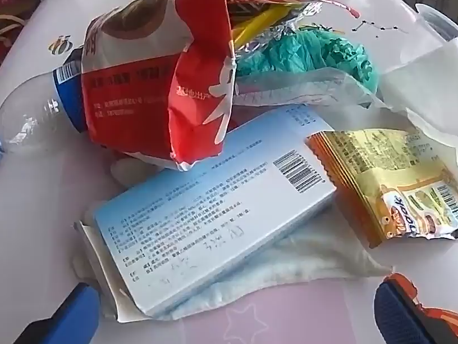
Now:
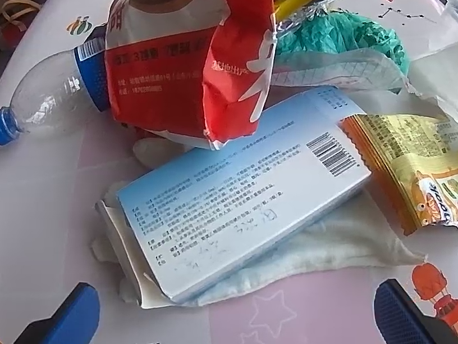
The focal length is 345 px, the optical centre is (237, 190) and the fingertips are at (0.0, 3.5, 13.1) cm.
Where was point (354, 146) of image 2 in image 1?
[320, 163]
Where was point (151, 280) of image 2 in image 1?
[126, 296]
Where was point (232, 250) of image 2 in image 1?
[202, 266]
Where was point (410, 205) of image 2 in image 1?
[374, 219]
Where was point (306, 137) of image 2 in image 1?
[273, 155]
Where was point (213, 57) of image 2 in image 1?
[178, 83]
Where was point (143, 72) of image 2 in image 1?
[117, 96]
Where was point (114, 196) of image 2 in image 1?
[91, 215]
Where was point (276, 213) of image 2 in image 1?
[243, 230]
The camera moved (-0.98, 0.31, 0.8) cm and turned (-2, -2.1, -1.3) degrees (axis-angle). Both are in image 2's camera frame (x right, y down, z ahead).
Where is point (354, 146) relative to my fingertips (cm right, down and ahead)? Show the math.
Same point in image 1: (320, 163)
Lens distortion: too large to triangulate
Depth by eye: about 18.4 cm
Right of the camera: about 6.5 cm
Down from the camera: about -2.4 cm
From the fingertips = (right, down, depth) - fingertips = (6.5, -2.4, 18.4) - (0.0, 3.5, 13.1) = (6.5, -5.9, 5.3) cm
Between the fingers? no
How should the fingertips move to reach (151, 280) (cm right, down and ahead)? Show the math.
Same point in image 1: (126, 296)
Lens distortion: too large to triangulate
Depth by eye: about 15.9 cm
Right of the camera: about -4.2 cm
Down from the camera: about 4.3 cm
From the fingertips = (right, down, depth) - fingertips = (-4.2, 4.3, 15.9) - (0.0, 3.5, 13.1) = (-4.2, 0.8, 2.8) cm
Between the fingers? no
